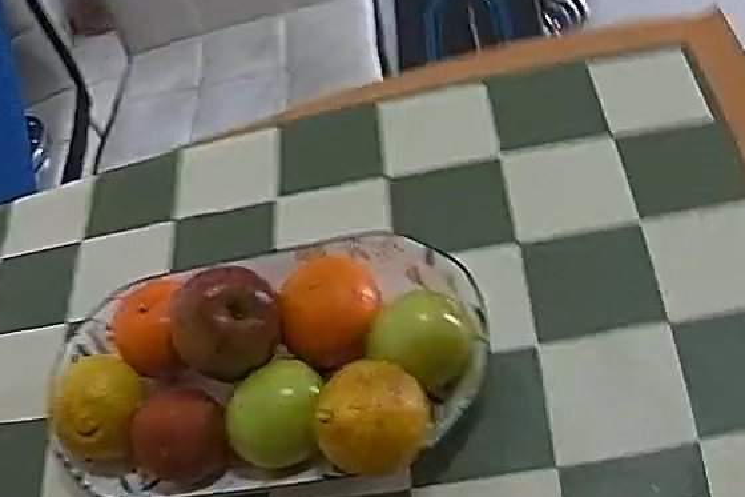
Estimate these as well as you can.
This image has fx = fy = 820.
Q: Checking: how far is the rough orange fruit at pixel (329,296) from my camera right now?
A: I'd estimate 45.3 cm.
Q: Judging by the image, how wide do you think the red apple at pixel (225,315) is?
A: Around 5.8 cm across.
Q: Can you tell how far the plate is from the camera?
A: 49.5 cm, roughly.
